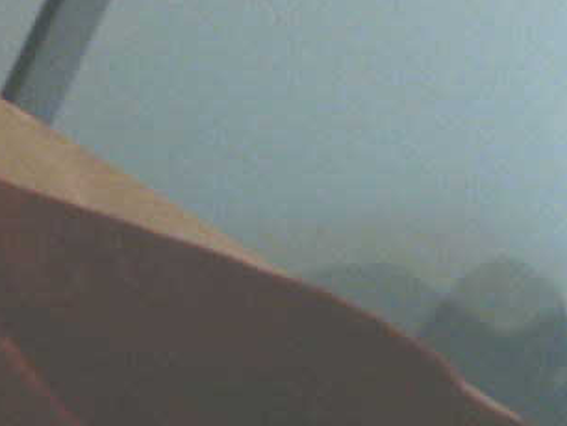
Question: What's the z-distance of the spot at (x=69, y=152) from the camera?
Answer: 49.8 cm

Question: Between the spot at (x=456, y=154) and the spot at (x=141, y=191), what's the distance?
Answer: 56.8 cm

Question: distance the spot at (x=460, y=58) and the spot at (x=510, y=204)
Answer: 21.9 cm

